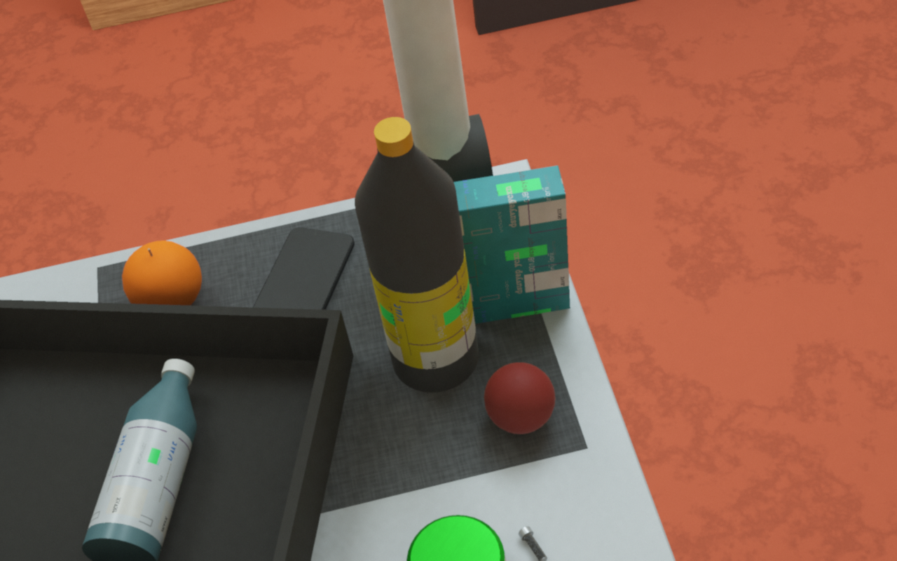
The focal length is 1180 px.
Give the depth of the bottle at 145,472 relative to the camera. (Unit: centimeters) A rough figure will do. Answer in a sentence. I'd say 106 cm.
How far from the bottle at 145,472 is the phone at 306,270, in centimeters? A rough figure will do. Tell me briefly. ~30 cm
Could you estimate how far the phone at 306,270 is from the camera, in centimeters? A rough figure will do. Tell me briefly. Maybe 127 cm.
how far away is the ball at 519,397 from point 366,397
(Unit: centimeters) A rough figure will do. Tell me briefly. About 17 cm apart.
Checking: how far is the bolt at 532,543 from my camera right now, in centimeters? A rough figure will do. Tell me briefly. Close to 104 cm.
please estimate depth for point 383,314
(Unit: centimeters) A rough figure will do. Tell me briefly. Close to 110 cm.
